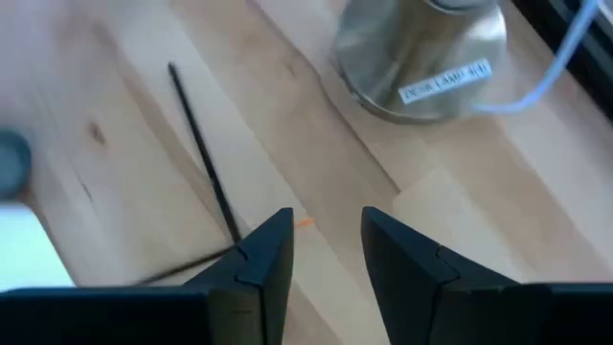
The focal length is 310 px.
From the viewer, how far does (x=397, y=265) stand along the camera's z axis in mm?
78

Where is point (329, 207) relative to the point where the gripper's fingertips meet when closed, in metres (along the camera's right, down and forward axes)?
(0.005, 0.006, 0.091)

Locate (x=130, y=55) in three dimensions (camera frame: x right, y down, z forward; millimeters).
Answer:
(-124, -81, 219)

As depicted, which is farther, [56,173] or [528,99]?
[56,173]

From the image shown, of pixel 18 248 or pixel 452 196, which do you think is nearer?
pixel 452 196

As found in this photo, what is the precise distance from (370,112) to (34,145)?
239 mm

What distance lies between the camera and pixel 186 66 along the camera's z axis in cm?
21.5

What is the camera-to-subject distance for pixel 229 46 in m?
0.213

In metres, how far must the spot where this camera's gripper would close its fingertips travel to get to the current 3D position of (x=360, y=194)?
0.093

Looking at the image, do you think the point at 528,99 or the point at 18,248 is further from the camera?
the point at 18,248

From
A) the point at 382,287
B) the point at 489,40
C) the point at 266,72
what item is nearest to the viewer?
the point at 382,287

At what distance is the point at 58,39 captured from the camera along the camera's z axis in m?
0.225

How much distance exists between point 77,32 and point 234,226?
183 millimetres

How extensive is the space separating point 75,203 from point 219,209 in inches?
4.15

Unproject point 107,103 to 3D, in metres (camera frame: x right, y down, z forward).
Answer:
(-0.140, -0.046, 0.219)

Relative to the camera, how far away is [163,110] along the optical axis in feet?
0.705

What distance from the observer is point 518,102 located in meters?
0.186

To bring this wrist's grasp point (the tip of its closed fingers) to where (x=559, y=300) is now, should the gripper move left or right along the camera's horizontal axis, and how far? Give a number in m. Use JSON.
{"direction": "right", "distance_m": 0.019}

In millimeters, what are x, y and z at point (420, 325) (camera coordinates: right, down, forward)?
(25, 34, 67)

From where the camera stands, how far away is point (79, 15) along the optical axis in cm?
22.5

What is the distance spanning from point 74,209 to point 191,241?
8.9 cm

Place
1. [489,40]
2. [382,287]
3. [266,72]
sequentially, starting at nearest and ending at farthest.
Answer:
[382,287], [489,40], [266,72]

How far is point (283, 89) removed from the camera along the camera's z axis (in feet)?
0.681

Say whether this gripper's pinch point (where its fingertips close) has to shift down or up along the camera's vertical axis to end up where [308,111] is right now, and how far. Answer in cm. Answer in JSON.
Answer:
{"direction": "up", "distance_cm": 5.6}

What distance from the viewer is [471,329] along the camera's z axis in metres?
0.051

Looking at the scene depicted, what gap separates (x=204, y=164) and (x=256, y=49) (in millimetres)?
85

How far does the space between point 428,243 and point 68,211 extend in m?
0.242
